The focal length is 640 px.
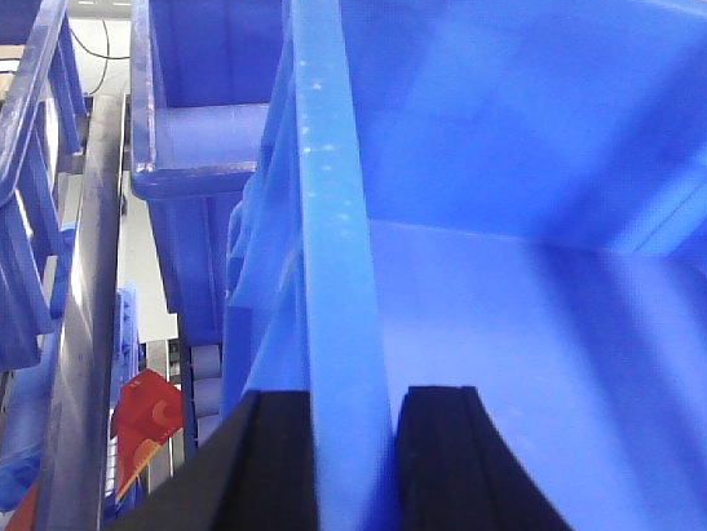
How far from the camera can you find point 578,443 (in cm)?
32.2

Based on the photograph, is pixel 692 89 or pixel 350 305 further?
pixel 692 89

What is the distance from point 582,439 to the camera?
324 mm

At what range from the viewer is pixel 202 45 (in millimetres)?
753

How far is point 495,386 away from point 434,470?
0.253m

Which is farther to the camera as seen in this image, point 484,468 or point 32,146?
point 32,146

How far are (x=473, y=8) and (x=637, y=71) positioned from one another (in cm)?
8.8

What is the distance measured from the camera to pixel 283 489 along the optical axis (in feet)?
0.281

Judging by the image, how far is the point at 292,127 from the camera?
0.644 ft

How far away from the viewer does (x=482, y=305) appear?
1.186 ft

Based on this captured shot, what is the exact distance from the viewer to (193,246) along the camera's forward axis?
45.7cm

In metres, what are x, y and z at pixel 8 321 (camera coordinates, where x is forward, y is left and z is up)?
(0.455, 0.246, -0.039)

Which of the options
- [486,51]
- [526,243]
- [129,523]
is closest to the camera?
[129,523]

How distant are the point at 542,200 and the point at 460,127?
0.289ft

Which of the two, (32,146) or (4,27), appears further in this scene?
(4,27)

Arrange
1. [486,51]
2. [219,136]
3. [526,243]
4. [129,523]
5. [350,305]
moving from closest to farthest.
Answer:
[129,523], [350,305], [486,51], [526,243], [219,136]

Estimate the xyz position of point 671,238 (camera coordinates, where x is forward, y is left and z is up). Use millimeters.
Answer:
(413, -205, 18)

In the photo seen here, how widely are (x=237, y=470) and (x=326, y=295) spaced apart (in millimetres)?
33

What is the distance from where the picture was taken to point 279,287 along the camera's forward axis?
0.210 meters

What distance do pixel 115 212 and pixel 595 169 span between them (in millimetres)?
473

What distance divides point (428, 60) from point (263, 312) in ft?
0.445

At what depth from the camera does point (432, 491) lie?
0.272ft

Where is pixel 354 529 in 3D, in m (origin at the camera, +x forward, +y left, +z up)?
(0.096, 0.000, -0.039)
